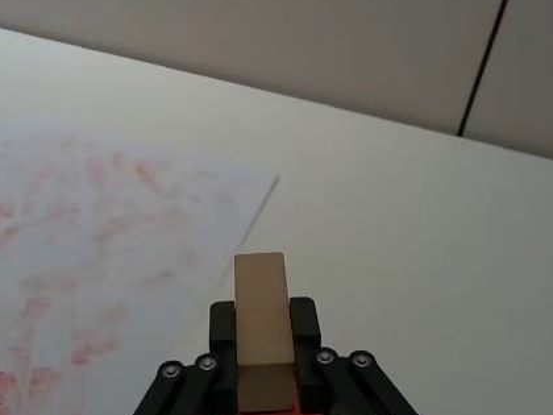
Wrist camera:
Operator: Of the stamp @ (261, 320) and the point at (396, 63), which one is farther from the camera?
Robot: The point at (396, 63) sits farther back.
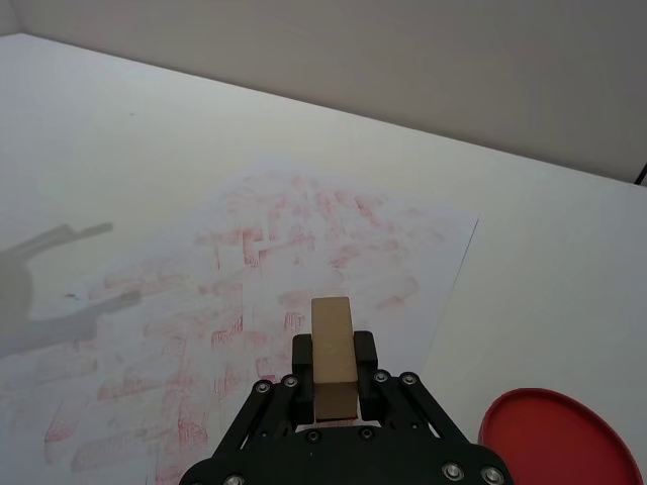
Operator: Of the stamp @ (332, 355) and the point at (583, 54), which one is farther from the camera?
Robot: The point at (583, 54) sits farther back.
